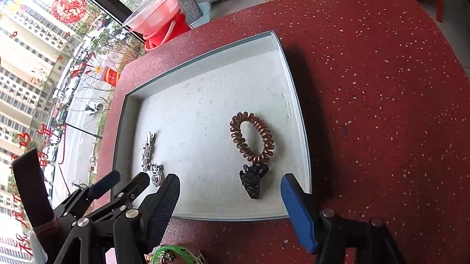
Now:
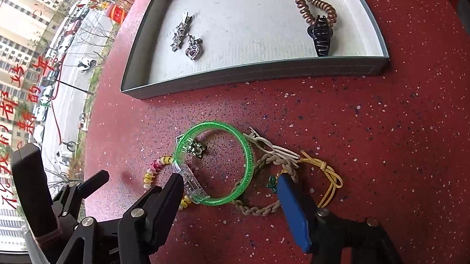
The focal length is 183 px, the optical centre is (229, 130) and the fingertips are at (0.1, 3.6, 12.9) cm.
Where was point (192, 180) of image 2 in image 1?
out of view
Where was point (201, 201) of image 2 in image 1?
out of view
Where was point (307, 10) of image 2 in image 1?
[244, 144]
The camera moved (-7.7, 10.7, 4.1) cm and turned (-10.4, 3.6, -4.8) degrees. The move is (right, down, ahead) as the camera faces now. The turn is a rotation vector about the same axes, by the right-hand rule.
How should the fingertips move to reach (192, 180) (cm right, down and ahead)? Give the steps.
Same point in image 1: out of view, so can't triangulate
Depth ≈ 16.3 cm
Right of the camera ≈ -3.4 cm
Down from the camera ≈ 4.6 cm
Offset = (right, down, depth) - fingertips = (-3.4, 4.6, 16.3) - (0.1, 3.6, 12.9) = (-3.5, 1.0, 3.4) cm
Would closing now pinch that exact spot? no
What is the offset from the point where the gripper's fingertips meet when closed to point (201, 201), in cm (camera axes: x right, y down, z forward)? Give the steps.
Same point in image 1: out of view, so can't triangulate
Depth ≈ 15.0 cm
Right of the camera ≈ -2.5 cm
Down from the camera ≈ 6.2 cm
Offset = (right, down, depth) - fingertips = (-2.5, 6.2, 15.0) - (0.1, 3.6, 12.9) = (-2.6, 2.6, 2.1) cm
Would closing now pinch that exact spot? no
